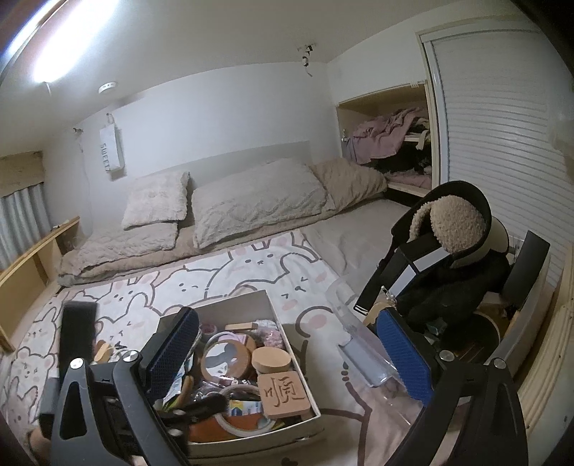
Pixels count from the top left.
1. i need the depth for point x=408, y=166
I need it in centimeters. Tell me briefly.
Point x=408, y=166 lies at roughly 105.4 centimeters from the camera.
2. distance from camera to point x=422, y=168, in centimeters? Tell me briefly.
Relative to the camera, point x=422, y=168 sits at a depth of 97.9 centimeters.
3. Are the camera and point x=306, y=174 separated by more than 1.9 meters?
no
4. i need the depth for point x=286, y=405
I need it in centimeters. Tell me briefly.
From the lens, point x=286, y=405 is about 24.2 centimeters away.
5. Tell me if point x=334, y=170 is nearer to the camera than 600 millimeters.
no
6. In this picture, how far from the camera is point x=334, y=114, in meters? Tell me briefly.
The z-distance from the camera to point x=334, y=114 is 1.321 meters.
